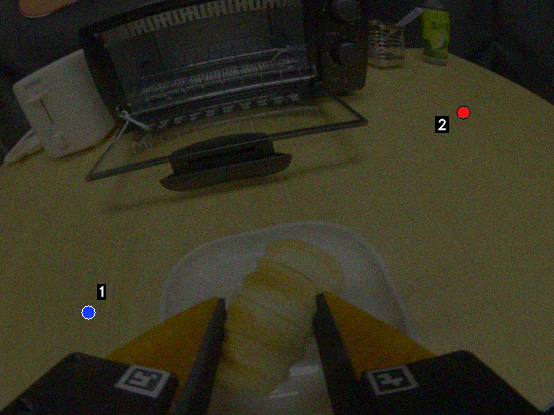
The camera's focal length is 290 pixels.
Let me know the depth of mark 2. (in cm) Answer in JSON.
{"answer_cm": 30.5}
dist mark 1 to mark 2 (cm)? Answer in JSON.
{"answer_cm": 48.7}
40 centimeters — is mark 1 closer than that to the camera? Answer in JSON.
{"answer": true}
